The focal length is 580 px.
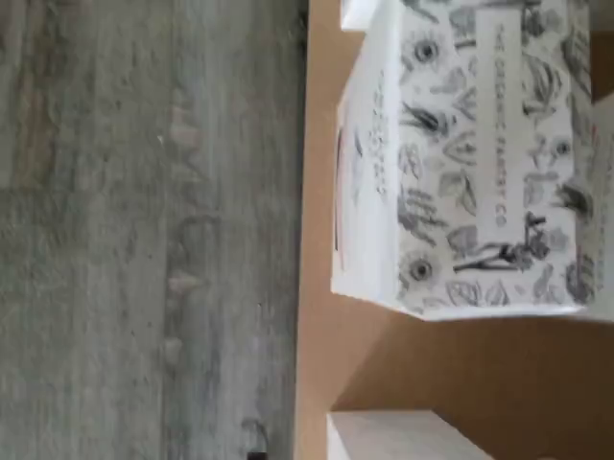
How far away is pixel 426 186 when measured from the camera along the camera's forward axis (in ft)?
0.599

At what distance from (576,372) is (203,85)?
32.4cm

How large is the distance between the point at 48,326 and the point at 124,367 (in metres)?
0.060

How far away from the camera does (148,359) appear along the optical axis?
1.363 ft

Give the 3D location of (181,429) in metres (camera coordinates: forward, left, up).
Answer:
(0.415, 0.095, -0.135)

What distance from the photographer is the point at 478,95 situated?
7.27 inches

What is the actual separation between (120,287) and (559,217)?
1.057 ft

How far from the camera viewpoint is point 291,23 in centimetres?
44.3

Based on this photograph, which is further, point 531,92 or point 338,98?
point 338,98

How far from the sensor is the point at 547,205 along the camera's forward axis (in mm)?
181

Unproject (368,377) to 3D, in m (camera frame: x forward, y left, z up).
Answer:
(0.361, -0.033, -0.085)

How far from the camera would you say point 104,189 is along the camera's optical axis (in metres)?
0.419

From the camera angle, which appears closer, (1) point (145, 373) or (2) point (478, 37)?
(2) point (478, 37)

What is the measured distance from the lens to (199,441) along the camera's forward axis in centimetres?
41.6

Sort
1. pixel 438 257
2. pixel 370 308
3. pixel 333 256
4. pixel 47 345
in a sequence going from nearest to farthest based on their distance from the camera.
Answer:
pixel 438 257, pixel 333 256, pixel 370 308, pixel 47 345

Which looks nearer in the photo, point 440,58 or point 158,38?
point 440,58

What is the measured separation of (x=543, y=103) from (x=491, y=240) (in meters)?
0.047

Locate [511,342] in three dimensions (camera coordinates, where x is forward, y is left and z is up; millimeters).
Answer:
(365, -123, -64)

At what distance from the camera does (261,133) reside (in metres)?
0.436

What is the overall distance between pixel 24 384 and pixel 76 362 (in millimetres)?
37

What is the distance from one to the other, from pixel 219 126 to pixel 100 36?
0.351 feet

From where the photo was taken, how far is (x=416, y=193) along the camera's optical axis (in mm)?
183

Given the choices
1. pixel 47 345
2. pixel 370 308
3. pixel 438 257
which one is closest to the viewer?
pixel 438 257
